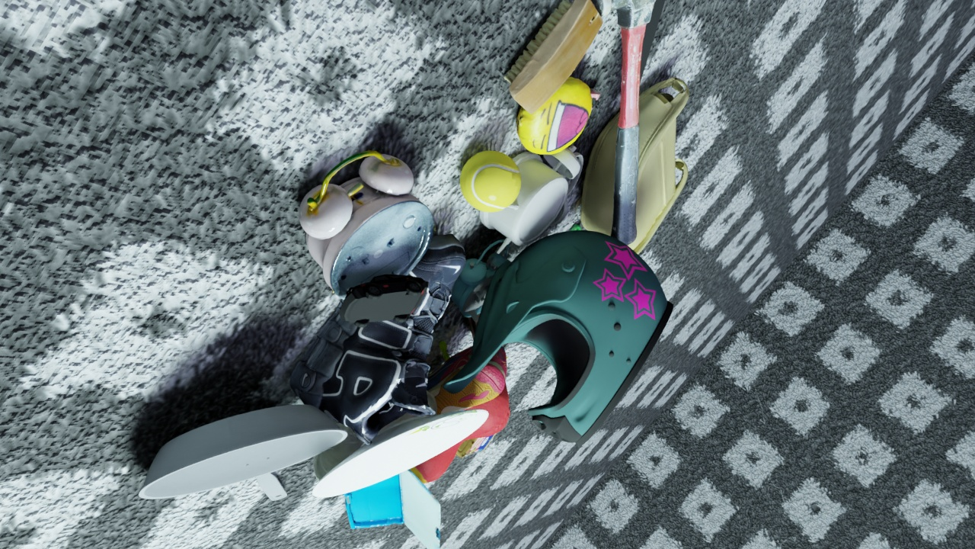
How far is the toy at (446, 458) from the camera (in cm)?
110.4
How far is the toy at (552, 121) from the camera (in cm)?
76.7
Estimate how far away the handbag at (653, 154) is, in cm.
98.5
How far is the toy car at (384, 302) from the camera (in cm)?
65.6
